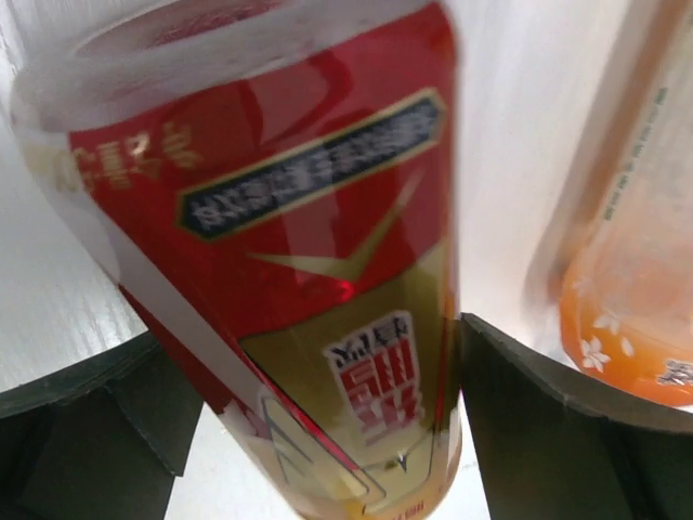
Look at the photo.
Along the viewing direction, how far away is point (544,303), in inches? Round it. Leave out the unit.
8
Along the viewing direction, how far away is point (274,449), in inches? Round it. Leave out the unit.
4
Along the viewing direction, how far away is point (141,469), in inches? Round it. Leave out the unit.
4
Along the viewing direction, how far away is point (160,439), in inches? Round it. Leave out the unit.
4
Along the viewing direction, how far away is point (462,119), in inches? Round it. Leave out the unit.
6
